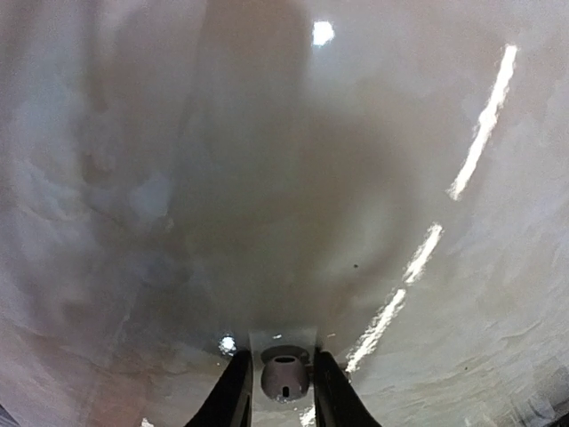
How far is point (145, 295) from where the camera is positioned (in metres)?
0.077

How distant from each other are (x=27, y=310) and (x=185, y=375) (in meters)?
0.066

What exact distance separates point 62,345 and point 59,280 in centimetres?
4.1

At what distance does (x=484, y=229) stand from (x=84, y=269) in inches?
4.51

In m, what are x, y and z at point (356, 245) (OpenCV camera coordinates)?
(0.018, 0.009, 0.072)

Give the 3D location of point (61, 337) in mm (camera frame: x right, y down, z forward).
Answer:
(-85, 49, 88)

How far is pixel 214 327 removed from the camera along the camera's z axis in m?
0.084

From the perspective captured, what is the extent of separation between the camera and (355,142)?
2.37 inches

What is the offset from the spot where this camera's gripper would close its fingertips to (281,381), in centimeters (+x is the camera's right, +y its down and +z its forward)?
(-0.1, 0.1, -0.8)

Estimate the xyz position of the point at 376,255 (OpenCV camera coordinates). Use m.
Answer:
(0.024, 0.012, 0.074)

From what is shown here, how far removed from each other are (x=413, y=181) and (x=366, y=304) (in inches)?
1.53

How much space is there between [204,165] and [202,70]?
0.019 metres

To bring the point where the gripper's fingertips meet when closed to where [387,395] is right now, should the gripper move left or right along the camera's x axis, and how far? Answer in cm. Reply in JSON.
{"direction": "right", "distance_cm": 4.7}

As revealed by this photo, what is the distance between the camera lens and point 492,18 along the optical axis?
47mm

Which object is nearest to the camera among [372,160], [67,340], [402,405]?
[372,160]

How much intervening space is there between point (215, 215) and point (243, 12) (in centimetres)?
4.3

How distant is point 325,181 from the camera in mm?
64

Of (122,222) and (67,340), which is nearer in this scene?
(122,222)

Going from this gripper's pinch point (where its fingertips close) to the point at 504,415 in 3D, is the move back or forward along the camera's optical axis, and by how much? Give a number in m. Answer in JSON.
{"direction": "forward", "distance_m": 0.086}

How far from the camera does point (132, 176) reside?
61 millimetres

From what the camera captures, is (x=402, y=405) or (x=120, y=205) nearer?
(x=120, y=205)

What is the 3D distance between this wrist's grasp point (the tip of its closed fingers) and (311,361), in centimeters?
1.0

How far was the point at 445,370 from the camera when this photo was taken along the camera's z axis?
110 mm

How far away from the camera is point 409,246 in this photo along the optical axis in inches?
2.91

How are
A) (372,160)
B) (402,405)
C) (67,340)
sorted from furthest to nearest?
(402,405) > (67,340) > (372,160)

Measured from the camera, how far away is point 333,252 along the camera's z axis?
0.073 m
